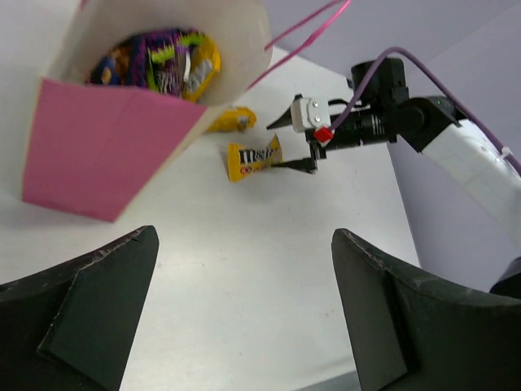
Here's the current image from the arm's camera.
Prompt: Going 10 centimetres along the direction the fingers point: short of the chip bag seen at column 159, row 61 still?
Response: Yes.

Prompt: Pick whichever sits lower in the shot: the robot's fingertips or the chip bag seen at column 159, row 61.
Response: The robot's fingertips are lower in the shot.

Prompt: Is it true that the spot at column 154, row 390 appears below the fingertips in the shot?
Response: Yes.

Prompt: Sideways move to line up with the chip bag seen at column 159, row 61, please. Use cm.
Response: From here, 10.0 centimetres left.

